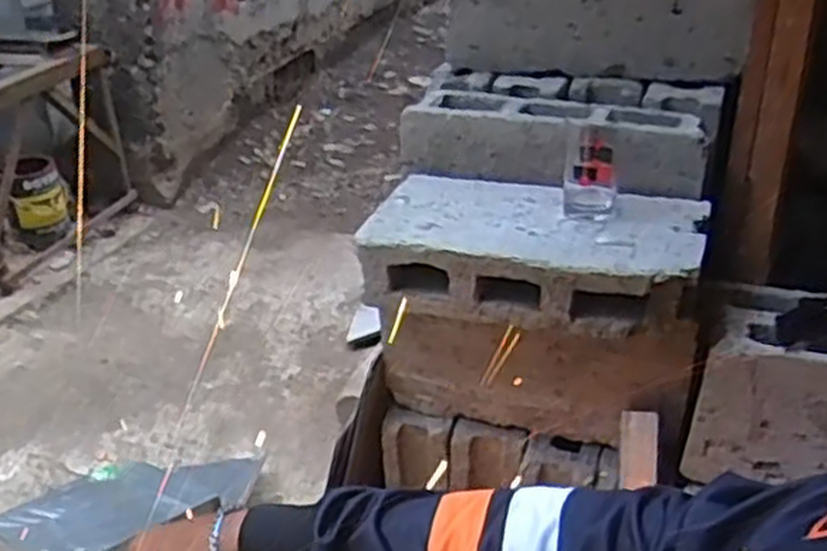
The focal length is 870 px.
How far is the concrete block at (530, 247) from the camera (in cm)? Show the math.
Edge pixels: (355, 242), (701, 272)
True size ≈ 43.0 cm
Size in pixels = √((701 - 355)² + (272 - 242)²) = 347 px
Depth = focal length · true size / size in pixels = 870 · 43.0 / 347 = 107.8 cm
